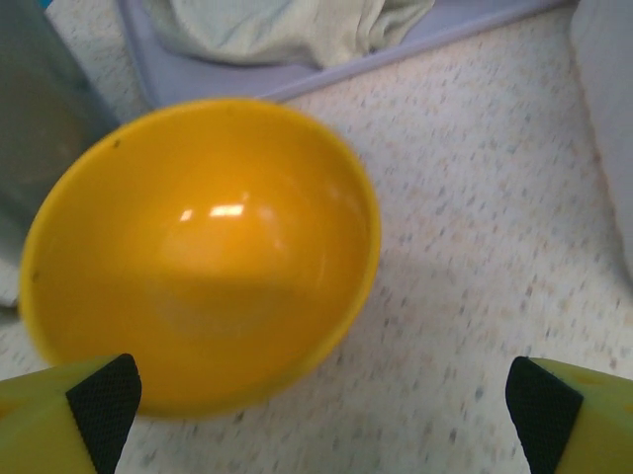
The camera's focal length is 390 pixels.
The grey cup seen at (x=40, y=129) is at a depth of 12.3 centimetres.
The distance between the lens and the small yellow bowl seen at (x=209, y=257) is 16.5 centimetres.
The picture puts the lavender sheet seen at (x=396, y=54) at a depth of 22.6 centimetres.
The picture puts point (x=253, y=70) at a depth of 22.9 centimetres.
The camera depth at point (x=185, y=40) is 21.8 centimetres.
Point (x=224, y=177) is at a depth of 16.2 centimetres.
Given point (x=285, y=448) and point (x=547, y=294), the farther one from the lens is point (x=547, y=294).
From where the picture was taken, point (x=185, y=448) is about 14.2 centimetres away.
